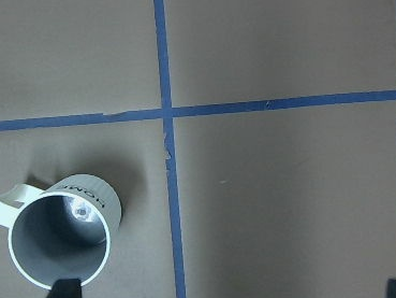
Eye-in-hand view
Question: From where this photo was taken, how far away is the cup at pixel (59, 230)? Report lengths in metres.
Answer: Somewhere near 0.498 m.

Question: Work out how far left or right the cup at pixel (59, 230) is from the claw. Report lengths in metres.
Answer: Best guess: 0.147 m to the left.

